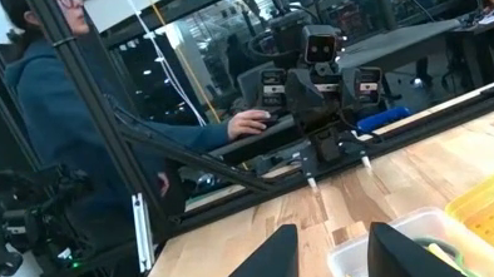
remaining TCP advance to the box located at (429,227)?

Still 288 millimeters.

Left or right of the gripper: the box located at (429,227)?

From what I can see, right.

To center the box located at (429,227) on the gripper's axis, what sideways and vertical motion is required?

It's 134 millimeters to the right and 154 millimeters down.

